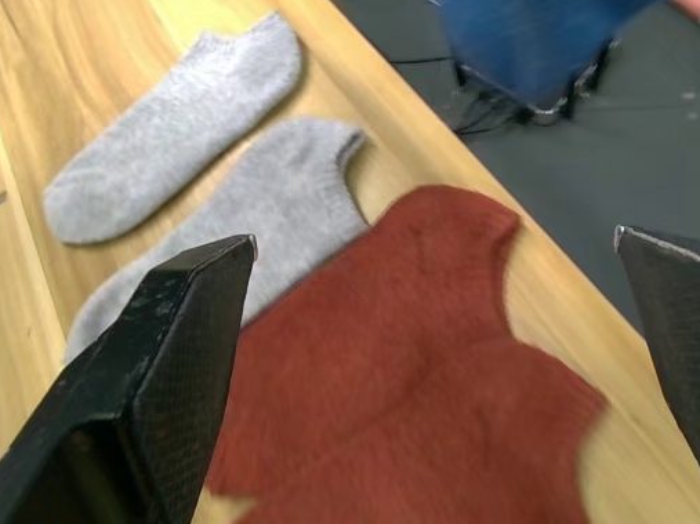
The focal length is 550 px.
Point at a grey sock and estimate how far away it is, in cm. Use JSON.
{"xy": [227, 82], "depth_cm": 33.5}
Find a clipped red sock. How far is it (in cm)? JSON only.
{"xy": [481, 444], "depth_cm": 22.1}
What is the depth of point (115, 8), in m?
0.408
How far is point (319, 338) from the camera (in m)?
0.254
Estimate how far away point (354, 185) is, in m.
0.295
